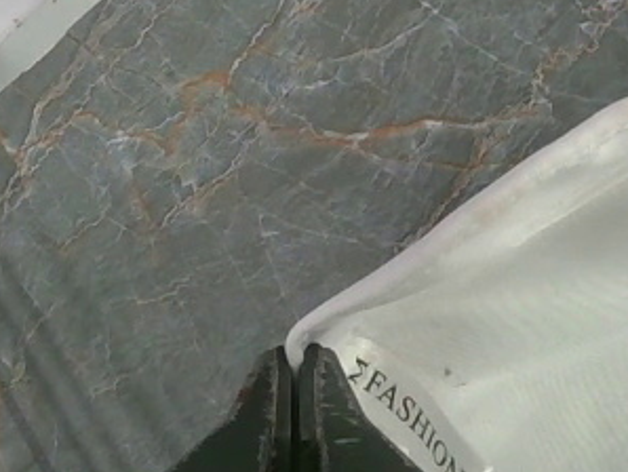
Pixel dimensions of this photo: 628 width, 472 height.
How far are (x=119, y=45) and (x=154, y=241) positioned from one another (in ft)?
0.178

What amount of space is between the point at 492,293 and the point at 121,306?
0.102 m

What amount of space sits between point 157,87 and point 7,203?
0.182ft

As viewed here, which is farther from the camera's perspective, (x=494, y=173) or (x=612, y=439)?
(x=494, y=173)

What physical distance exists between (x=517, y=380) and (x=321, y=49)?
9.1 cm

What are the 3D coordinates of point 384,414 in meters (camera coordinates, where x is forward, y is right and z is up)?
(0.143, 0.012, -0.031)

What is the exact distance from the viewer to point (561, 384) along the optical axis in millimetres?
164

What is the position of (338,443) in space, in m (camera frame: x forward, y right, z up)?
(0.099, 0.003, -0.025)

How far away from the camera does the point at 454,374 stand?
0.545 feet

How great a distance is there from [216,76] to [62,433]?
102 mm

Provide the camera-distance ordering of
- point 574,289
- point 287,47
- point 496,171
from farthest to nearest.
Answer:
1. point 287,47
2. point 496,171
3. point 574,289

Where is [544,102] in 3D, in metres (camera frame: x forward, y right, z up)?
(0.182, 0.050, 0.029)

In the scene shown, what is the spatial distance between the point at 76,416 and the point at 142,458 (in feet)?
0.073

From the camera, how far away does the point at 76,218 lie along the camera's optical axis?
222mm

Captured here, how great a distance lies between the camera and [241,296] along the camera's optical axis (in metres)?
0.203

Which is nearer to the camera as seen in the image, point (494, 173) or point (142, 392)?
point (494, 173)

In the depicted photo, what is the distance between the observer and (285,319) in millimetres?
199

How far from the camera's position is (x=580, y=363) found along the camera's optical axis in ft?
0.532

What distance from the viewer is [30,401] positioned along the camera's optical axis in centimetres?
22.2

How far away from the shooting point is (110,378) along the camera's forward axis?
0.214 metres

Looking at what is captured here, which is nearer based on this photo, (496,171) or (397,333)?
(397,333)

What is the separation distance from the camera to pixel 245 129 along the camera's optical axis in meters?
0.207

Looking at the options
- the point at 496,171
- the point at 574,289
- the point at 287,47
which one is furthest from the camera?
the point at 287,47
